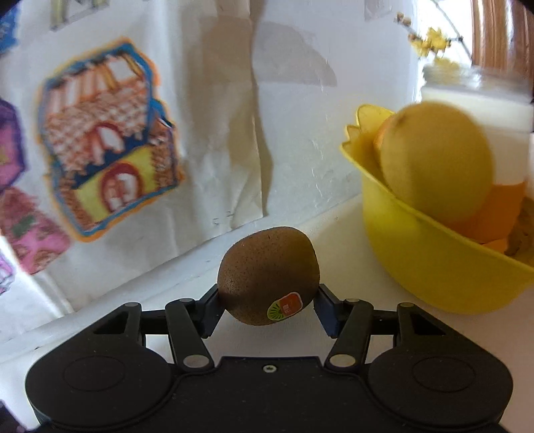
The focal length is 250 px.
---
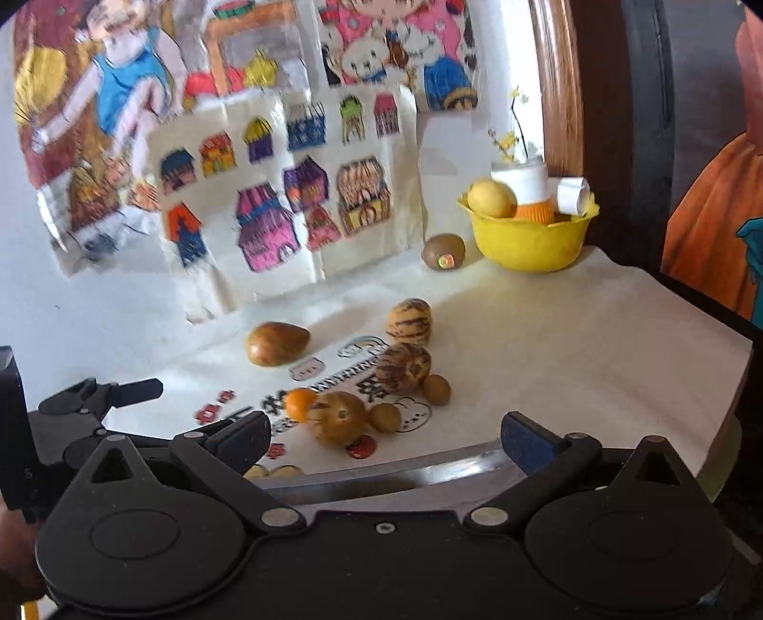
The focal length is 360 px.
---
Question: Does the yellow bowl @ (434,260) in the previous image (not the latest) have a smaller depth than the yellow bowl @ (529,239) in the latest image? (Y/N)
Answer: Y.

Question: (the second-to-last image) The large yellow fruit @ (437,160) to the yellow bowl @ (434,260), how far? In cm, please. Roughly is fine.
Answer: 6 cm.

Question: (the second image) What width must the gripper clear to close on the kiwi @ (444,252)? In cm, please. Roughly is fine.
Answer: 7 cm.

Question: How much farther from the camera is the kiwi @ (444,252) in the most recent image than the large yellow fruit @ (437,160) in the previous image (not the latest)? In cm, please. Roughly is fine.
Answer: 43 cm.

